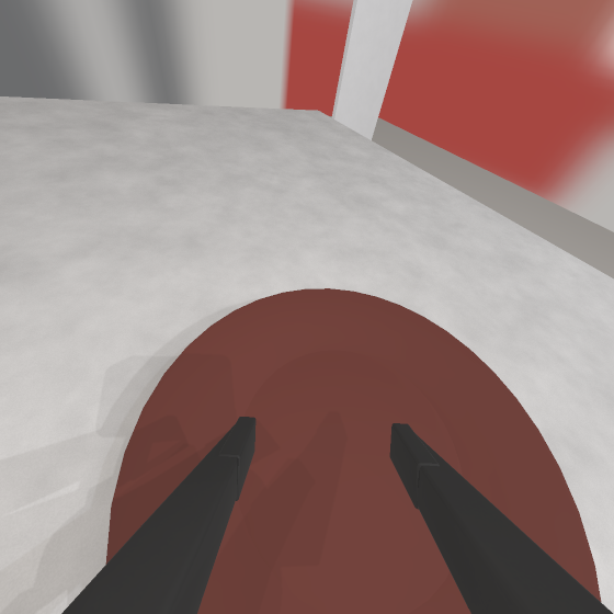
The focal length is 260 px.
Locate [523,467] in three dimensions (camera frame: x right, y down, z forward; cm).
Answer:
(13.4, 9.9, 16.0)

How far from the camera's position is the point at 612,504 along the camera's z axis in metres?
0.169

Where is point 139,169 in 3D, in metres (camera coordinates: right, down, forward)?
(-0.238, -0.196, 0.369)

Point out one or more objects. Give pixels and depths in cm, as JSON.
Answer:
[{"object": "plate", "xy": [333, 456], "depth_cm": 15.9}]

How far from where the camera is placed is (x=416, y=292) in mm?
282

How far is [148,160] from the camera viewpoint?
0.392 metres

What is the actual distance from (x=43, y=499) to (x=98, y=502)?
1.02 inches

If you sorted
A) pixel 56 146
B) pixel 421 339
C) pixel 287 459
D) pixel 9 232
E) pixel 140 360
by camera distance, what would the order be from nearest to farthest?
1. pixel 287 459
2. pixel 140 360
3. pixel 421 339
4. pixel 9 232
5. pixel 56 146

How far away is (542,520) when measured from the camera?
14.3cm

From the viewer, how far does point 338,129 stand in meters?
0.666

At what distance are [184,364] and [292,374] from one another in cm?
7.3

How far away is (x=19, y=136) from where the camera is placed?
1.246 ft

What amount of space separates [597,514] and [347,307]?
207 mm

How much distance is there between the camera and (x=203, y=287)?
23.9 centimetres

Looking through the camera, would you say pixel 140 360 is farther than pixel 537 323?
No

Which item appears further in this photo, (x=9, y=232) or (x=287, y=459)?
(x=9, y=232)

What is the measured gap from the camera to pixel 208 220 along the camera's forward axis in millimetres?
311

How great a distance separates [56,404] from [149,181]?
12.03 inches
